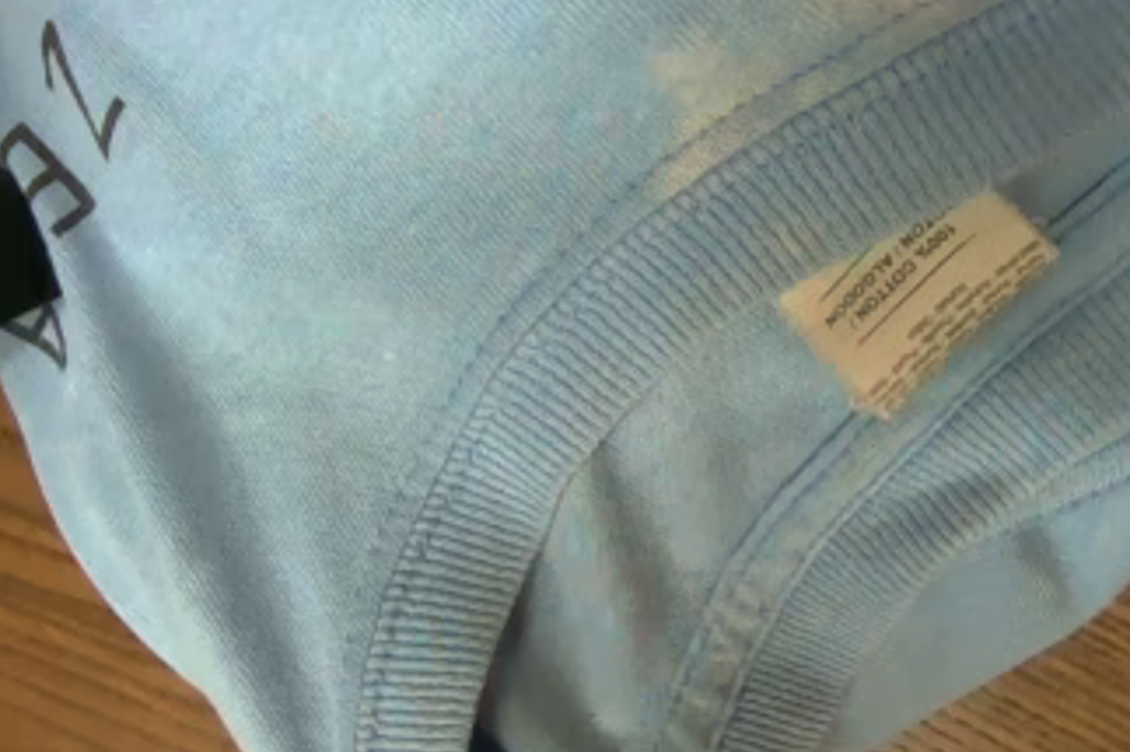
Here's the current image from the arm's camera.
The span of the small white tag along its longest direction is 0.03 m.
